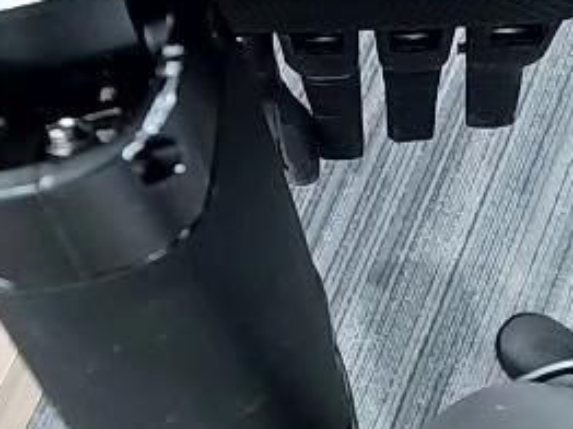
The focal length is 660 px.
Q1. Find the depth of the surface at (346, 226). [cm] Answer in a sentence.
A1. The surface at (346, 226) appears at a camera distance of 55.1 centimetres.

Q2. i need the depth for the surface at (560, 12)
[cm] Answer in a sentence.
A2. The z-distance from the camera to the surface at (560, 12) is 7.8 centimetres.

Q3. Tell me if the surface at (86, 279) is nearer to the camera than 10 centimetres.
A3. Yes

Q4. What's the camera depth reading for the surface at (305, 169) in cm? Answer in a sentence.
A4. The surface at (305, 169) lies at roughly 17.8 centimetres from the camera.

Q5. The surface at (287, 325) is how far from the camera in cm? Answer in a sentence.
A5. The estimated depth of the surface at (287, 325) from the camera is 7.9 centimetres.

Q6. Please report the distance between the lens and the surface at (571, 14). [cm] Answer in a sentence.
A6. In this image, the depth of the surface at (571, 14) is roughly 7.8 centimetres.

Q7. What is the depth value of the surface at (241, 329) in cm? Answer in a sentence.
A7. The camera is separated from the surface at (241, 329) by 7.0 centimetres.

